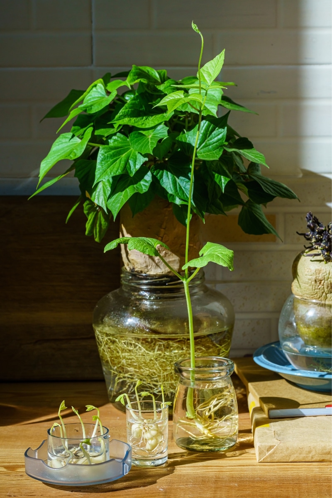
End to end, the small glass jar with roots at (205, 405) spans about 0.093 m.
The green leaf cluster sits 0.758 m from the camera.
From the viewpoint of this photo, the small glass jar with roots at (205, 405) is 0.746 m away.
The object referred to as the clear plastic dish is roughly 0.097 m long.
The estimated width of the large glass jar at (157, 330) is 0.154 m.
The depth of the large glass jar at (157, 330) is 0.807 m.
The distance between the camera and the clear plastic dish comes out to 0.681 m.
